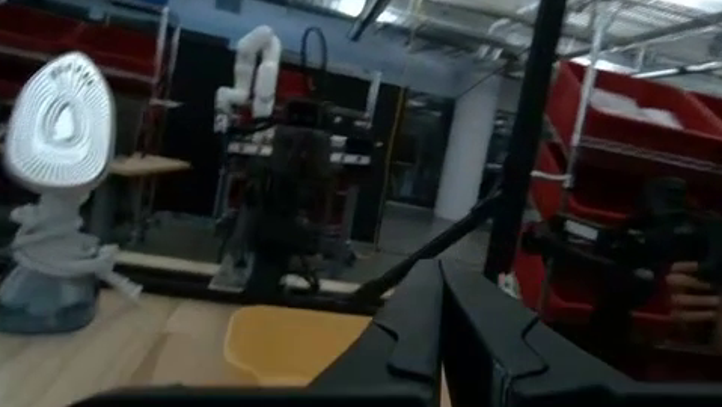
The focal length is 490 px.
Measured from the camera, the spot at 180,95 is 3.66 m away.
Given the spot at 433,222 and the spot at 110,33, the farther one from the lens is the spot at 433,222.
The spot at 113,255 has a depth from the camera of 0.64 m.
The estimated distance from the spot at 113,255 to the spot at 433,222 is 4.22 m.
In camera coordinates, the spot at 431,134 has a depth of 4.70 m.
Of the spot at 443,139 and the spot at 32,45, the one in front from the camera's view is the spot at 32,45.
